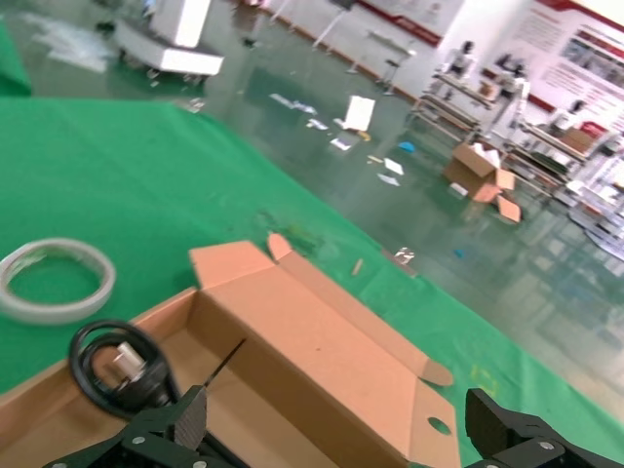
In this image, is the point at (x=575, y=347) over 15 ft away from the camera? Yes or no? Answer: No
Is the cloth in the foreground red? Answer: No, the cloth in the foreground is green.
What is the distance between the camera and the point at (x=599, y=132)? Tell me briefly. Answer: Estimated at 19.3 ft.
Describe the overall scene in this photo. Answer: The tilted view shows a surface covered in green cloth, with an open cardboard container, a coiled black cable and a roll of tape on it, and dark gripper fingers at the bottom edge. Beyond it is a shiny floor scattered with litter, with equipment and posters along a white wall.
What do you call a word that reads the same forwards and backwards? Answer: A palindrome
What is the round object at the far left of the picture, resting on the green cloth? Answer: It looks like a roll of pale tape.
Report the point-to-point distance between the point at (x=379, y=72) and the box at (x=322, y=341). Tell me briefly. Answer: Somewhere around 23.4 ft.
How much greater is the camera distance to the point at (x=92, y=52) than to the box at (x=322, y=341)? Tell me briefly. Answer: The point at (x=92, y=52) is farther by 7.4 ft.
